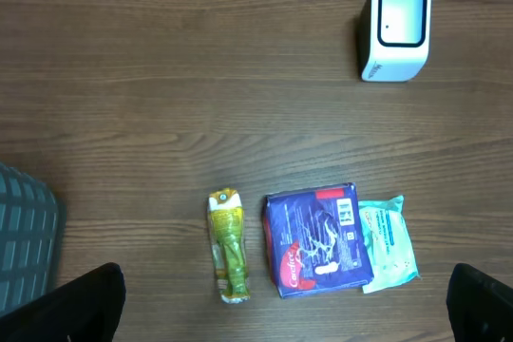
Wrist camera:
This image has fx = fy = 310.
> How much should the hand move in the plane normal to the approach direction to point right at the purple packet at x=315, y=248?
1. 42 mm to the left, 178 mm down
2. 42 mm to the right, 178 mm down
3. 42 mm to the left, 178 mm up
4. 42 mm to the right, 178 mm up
2.
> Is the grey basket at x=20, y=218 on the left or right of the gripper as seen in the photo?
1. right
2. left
2.
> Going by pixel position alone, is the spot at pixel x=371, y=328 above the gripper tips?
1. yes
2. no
2.
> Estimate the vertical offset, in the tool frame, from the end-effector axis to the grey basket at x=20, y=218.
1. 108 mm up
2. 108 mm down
2.
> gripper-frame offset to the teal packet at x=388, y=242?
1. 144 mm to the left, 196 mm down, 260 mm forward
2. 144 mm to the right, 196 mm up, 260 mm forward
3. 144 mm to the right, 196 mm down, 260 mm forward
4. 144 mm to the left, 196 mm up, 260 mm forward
3.
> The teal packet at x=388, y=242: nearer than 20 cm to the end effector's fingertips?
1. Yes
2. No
2.
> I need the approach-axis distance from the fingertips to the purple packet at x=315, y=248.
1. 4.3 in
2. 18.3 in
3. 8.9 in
3.
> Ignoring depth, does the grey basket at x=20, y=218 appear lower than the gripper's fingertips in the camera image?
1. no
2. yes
1.
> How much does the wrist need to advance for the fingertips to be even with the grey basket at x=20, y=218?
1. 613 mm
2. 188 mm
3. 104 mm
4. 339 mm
2.
